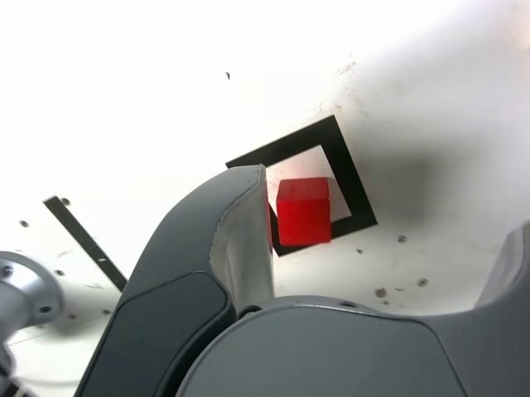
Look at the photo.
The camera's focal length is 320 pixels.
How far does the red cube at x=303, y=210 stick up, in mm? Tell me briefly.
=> As it sits, the red cube at x=303, y=210 is 37 millimeters tall.
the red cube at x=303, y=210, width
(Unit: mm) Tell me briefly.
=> The span of the red cube at x=303, y=210 from edge to edge is 39 millimeters.
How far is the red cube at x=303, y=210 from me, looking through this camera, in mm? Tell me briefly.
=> The red cube at x=303, y=210 sits 245 millimeters from the camera.
